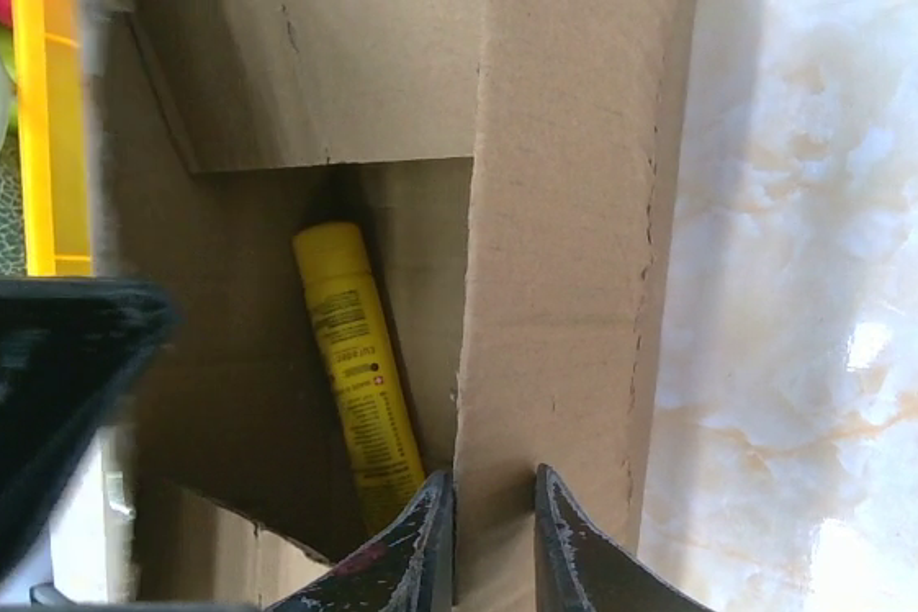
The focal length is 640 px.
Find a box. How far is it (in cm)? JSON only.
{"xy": [499, 135], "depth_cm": 11.6}
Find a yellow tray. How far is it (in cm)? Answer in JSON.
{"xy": [54, 61], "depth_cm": 36.4}
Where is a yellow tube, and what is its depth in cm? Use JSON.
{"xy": [342, 298], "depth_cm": 22.9}
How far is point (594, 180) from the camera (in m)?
0.15
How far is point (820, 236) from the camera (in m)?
0.18
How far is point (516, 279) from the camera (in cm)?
12.7
